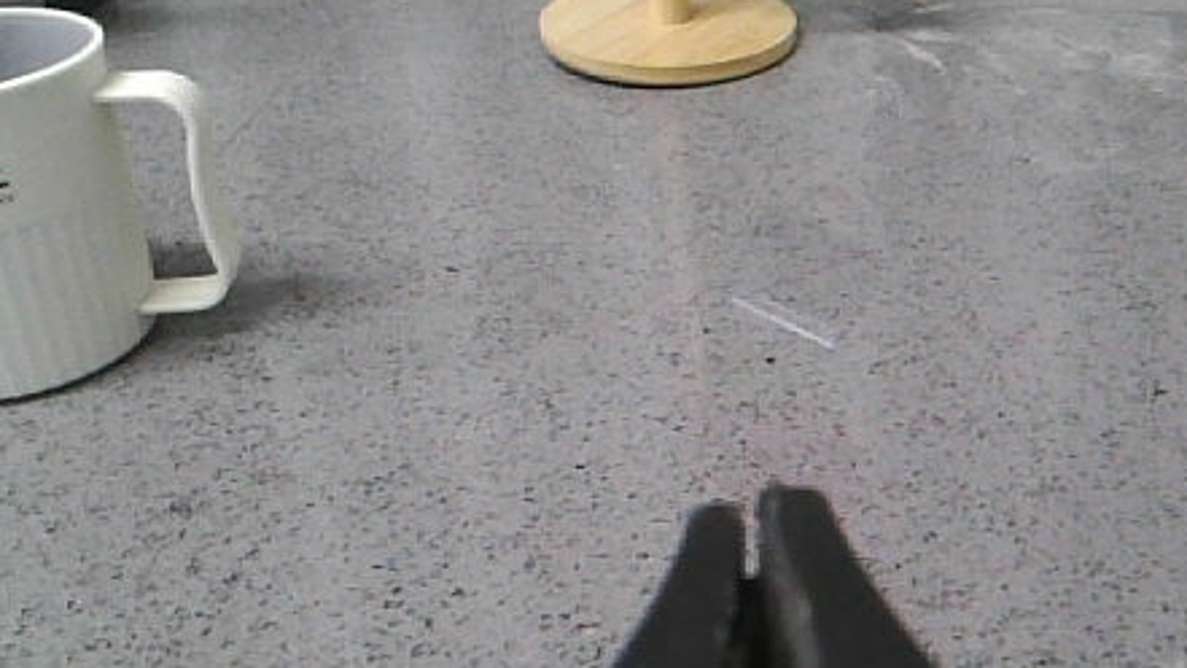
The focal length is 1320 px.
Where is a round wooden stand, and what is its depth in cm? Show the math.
Pixel: (601, 33)
Edges: (542, 30), (795, 30)
Size in pixels = 795 - 542 = 253 px
Real size ≈ 12.3 cm
Distance from the camera = focal length * real size / size in pixels = 1320 * 12.3 / 253 = 64.2 cm
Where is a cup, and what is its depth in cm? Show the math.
Pixel: (28, 284)
Edges: (65, 12), (65, 383)
Size in pixels = 383 - 12 = 371 px
Real size ≈ 11.1 cm
Distance from the camera = focal length * real size / size in pixels = 1320 * 11.1 / 371 = 39.5 cm
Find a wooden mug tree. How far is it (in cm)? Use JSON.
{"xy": [674, 25], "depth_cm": 64.9}
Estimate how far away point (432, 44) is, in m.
0.674
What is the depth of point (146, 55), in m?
0.665
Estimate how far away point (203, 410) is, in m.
0.388
